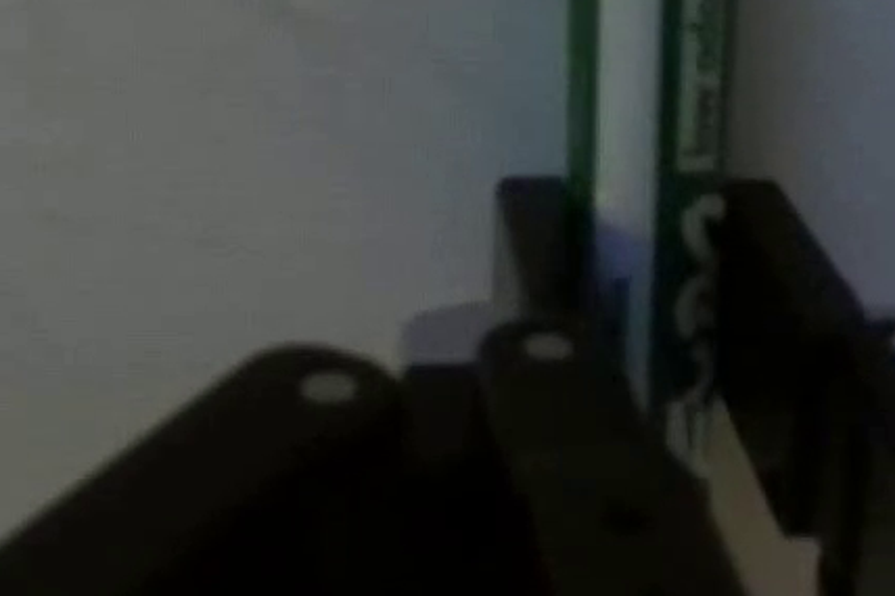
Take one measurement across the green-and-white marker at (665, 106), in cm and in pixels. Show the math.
True size ≈ 1.6 cm
Endpoints: (569, 104), (726, 108)
Apparent size = sqrt((726 - 569)^2 + (108 - 104)^2) = 157 px
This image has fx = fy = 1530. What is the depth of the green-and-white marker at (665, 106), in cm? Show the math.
Depth = focal length * true size / apparent size = 1530 * 1.6 / 157 = 15.6 cm
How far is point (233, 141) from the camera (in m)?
0.18
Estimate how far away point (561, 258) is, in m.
0.15
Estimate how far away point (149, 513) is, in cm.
10.4
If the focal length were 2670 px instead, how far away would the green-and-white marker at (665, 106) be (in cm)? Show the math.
Depth = focal length * true size / apparent size = 2670 * 1.6 / 157 = 27.2 cm
